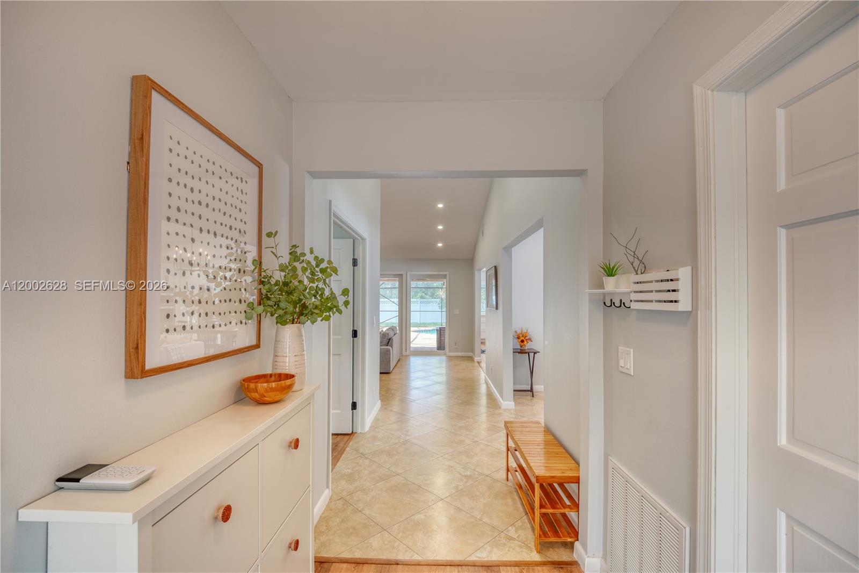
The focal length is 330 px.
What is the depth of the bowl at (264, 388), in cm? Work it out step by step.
Edges: (240, 387), (295, 383)
Physical size ~ 20.9 cm
Size in the image = sqrt((295 - 240)**2 + (387 - 383)**2) = 55 px
Depth = focal length * physical size / size in the image = 330 * 20.9 / 55 = 125.4 cm
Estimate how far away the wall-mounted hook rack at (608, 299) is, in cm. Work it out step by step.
Edges: (586, 292), (629, 292)
Physical size ~ 20.1 cm
Size in the image = 629 - 586 = 43 px
Depth = focal length * physical size / size in the image = 330 * 20.1 / 43 = 154.3 cm
